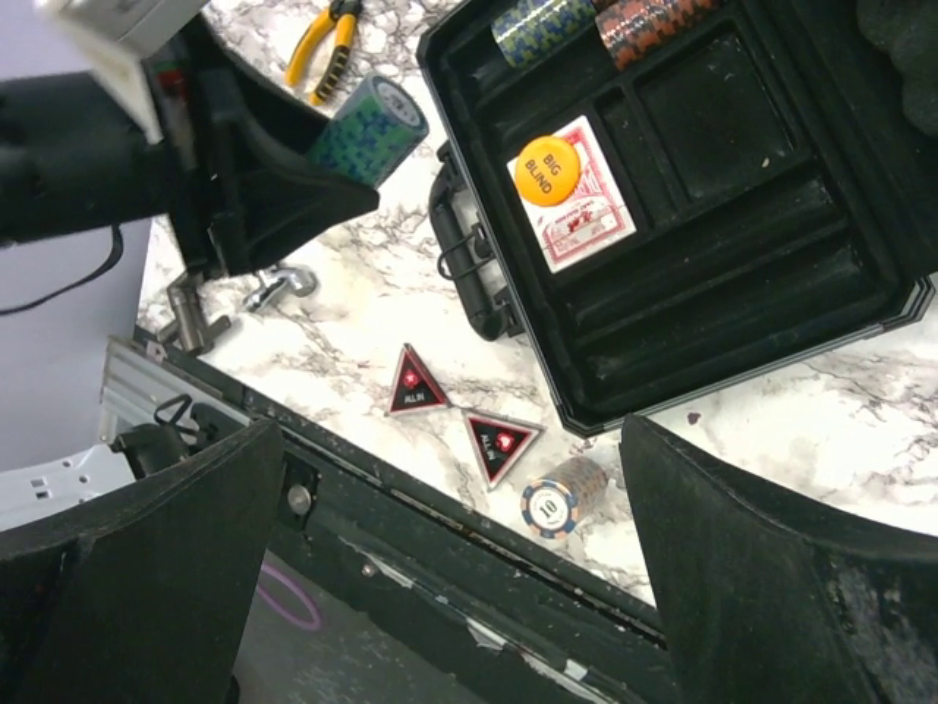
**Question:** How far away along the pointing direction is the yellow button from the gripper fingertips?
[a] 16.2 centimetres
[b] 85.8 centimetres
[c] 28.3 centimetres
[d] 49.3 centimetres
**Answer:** c

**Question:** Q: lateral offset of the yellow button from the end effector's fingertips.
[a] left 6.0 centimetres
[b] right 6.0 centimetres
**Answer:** b

